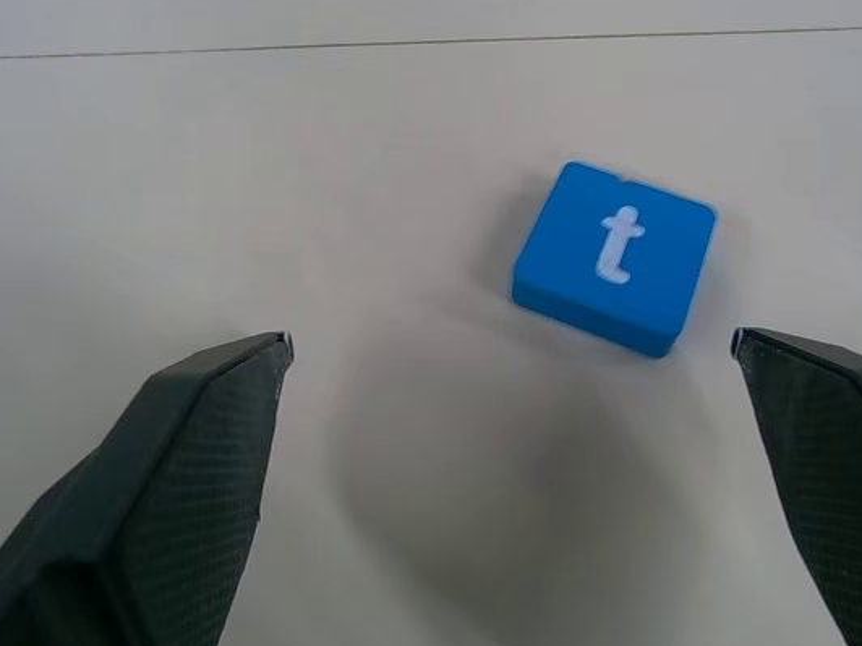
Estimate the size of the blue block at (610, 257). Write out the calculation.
Real size ~ 3.4 cm
Endpoints: (532, 231), (696, 286)
Size in the image = sqrt((696 - 532)**2 + (286 - 231)**2) = 173 px
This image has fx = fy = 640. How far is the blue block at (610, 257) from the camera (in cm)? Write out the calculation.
Depth = focal length * real size / size in the image = 640 * 3.4 / 173 = 12.6 cm
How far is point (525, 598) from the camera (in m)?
0.10
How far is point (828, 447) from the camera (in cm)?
7.7
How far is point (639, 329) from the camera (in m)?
0.12
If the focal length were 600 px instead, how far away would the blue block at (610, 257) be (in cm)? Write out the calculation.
Depth = focal length * real size / size in the image = 600 * 3.4 / 173 = 11.8 cm
